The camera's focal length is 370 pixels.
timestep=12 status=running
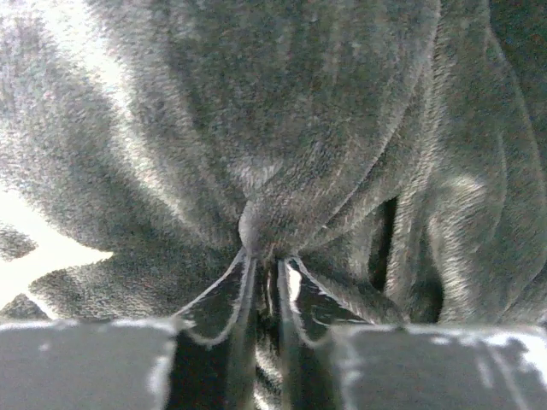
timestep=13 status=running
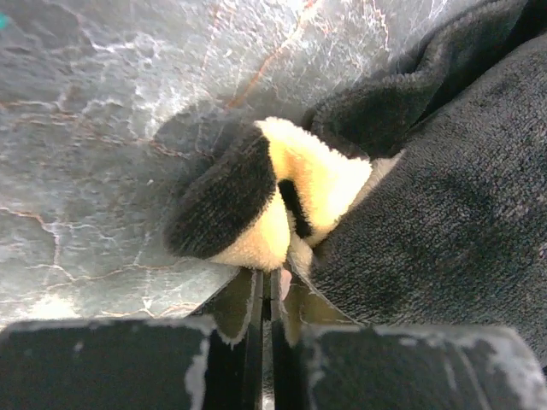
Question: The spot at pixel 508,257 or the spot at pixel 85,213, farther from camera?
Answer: Looks like the spot at pixel 508,257.

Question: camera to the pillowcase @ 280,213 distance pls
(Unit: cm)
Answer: Somewhere near 12.0 centimeters.

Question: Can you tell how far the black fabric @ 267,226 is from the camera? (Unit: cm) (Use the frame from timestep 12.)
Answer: 13.1 centimeters.

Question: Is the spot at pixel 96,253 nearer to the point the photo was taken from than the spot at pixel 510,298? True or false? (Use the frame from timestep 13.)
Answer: true

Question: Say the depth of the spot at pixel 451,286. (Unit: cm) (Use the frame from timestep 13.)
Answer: Depth: 12.3 centimeters.

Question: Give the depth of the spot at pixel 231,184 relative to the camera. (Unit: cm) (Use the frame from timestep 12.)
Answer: 13.7 centimeters, roughly.

